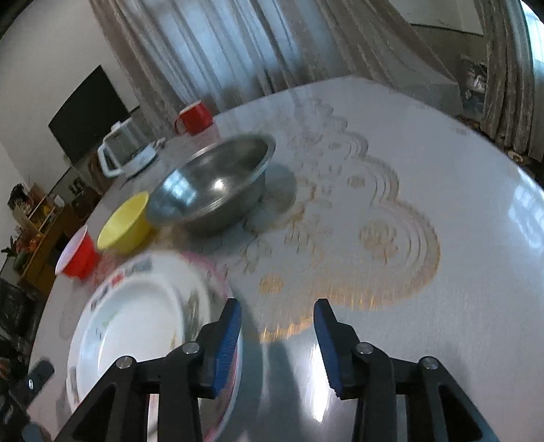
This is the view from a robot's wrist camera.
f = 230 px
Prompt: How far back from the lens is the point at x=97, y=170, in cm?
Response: Around 184.0 cm.

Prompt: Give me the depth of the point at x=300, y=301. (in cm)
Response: Around 16.0 cm.

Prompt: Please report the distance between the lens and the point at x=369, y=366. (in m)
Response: Around 0.058 m.

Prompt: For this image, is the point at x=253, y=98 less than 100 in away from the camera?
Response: Yes.

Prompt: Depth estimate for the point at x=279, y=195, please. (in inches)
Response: Around 10.3 in.

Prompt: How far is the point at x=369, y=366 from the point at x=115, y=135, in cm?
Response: Around 76.3 cm.

